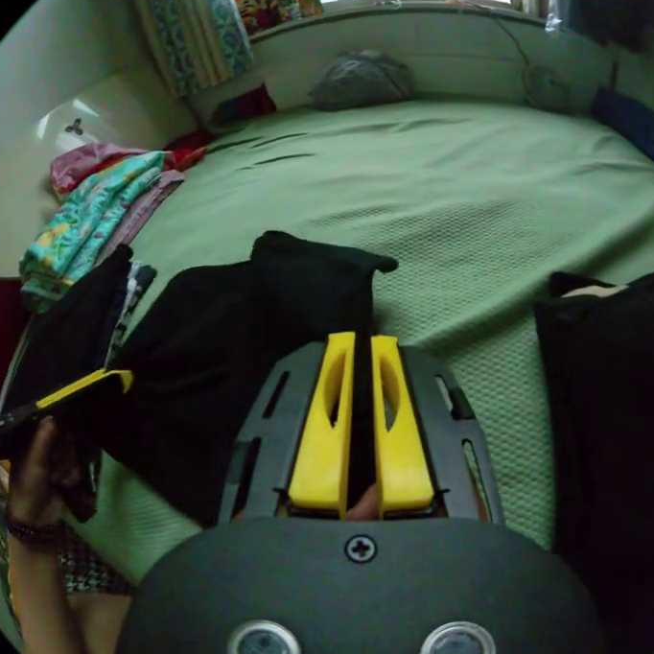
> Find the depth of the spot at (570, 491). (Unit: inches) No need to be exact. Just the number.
5
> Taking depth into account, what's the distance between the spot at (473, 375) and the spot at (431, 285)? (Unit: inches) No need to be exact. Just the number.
6
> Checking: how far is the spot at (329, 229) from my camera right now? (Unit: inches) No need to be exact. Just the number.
18
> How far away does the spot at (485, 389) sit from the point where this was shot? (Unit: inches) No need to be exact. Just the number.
9
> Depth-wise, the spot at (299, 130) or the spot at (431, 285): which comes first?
spot at (431, 285)
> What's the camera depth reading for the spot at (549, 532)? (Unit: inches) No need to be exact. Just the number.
6
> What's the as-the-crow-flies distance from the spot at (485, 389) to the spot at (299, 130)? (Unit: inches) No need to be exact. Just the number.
44
